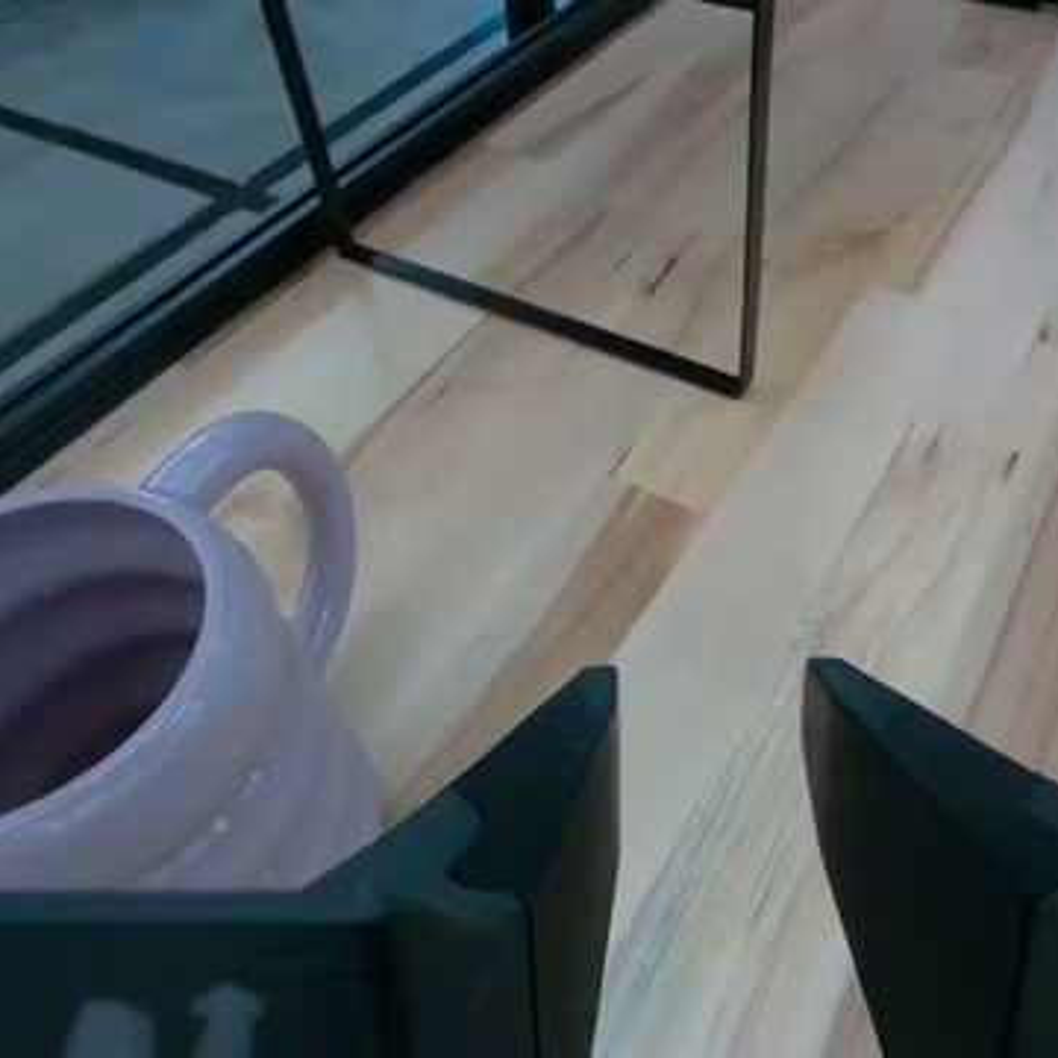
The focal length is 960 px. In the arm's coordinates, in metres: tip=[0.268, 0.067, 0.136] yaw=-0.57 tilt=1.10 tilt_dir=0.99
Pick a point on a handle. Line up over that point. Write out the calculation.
Handle: pixel (251, 442)
Where the gripper would land: below the picture
Offset right in the picture ≈ -0.095 m
Offset up in the picture ≈ 0.108 m
Picture right, in the arm's axes = (cos(yaw), sin(yaw)) = (cos(-0.57), sin(-0.57)) = (0.842, -0.540)
Picture up, in the arm's axes = (-sin(yaw), cos(yaw)) = (0.540, 0.842)
Move = offset right × picture right + offset up × picture up = -0.095 × (0.842, -0.540) + 0.108 × (0.540, 0.842) = (-0.022, 0.142) m
New position = tip + move = (0.268, 0.067) + (-0.022, 0.142) = (0.246, 0.209) m
Distance to move = √((-0.022)² + 0.142²) = 0.144 m
Already lined up (within 0.02 m)? 0.144 ≥ 0.02, so no
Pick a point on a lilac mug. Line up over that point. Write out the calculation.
Lilac mug: pixel (51, 721)
Where the gripper would land: below the picture
Offset right in the picture ≈ -0.139 m
Offset up in the picture ≈ 0.057 m
Picture right, in the arm's axes = (cos(yaw), sin(yaw)) = (cos(-0.57), sin(-0.57)) = (0.842, -0.540)
Picture up, in the arm's axes = (-sin(yaw), cos(yaw)) = (0.540, 0.842)
Move = offset right × picture right + offset up × picture up = -0.139 × (0.842, -0.540) + 0.057 × (0.540, 0.842) = (-0.086, 0.123) m
New position = tip + move = (0.268, 0.067) + (-0.086, 0.123) = (0.182, 0.190) m
Distance to move = √((-0.086)² + 0.123²) = 0.150 m
Already lined up (within 0.02 m)? 0.150 ≥ 0.02, so no
